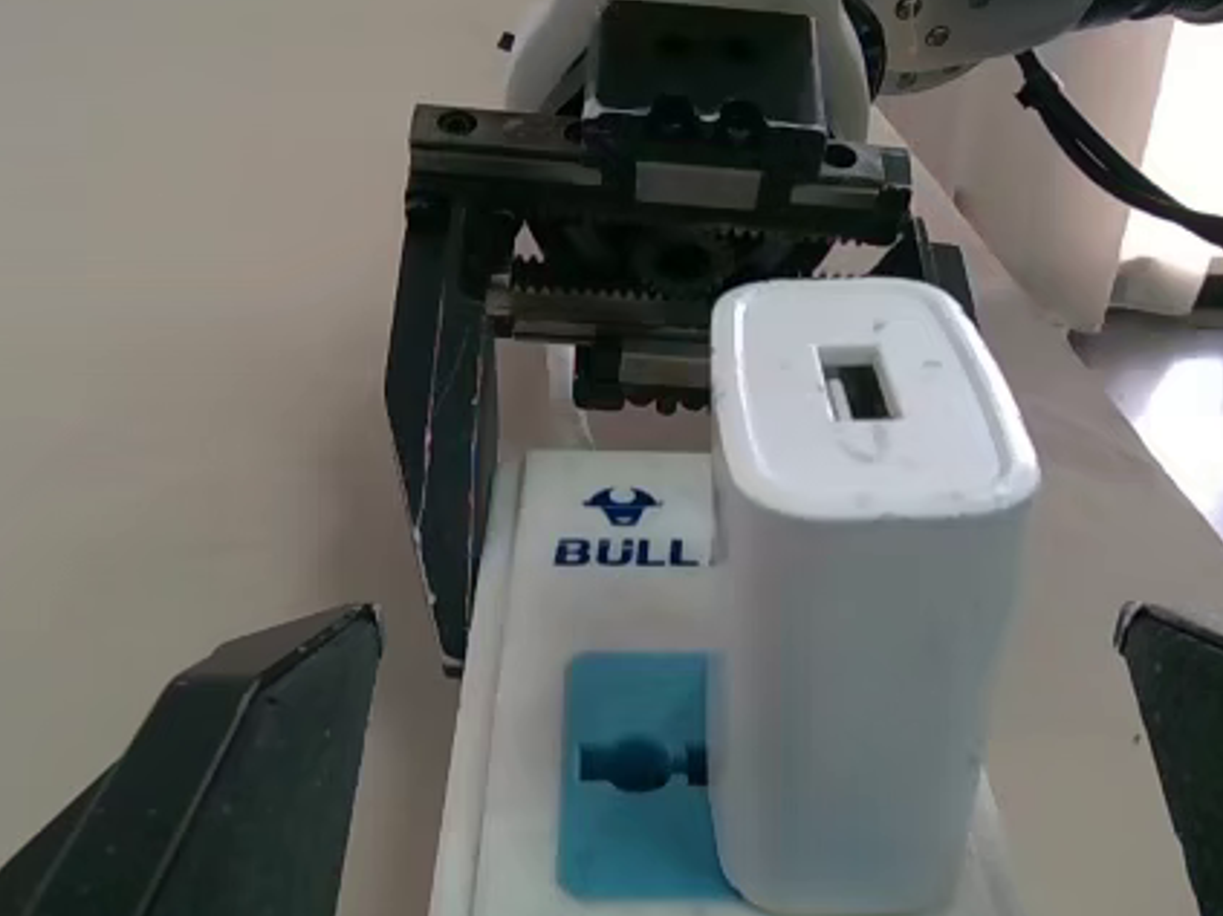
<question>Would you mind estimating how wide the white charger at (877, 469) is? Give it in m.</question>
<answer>About 0.023 m, judging by the image.</answer>
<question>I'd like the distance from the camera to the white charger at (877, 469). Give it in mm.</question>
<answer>87 mm or so.</answer>
